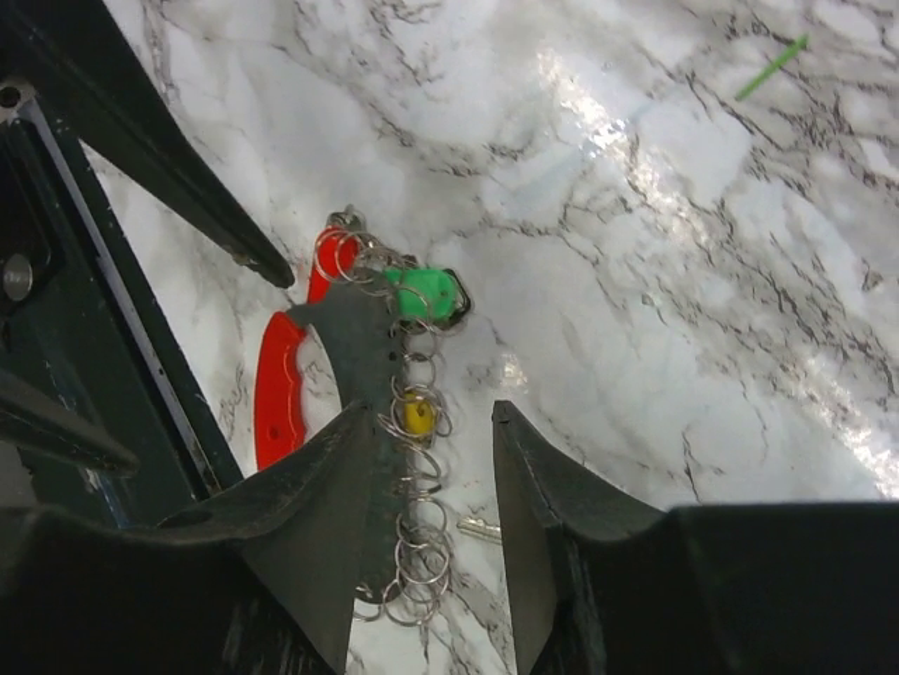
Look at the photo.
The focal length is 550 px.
1. What's the distance between the green key seen at <436, 284> and the small green stick seen at <801, 42>? A rough figure will do.
0.16m
2. Please tell me the depth of the green key as seen from the camera. A rough figure will do.
0.23m
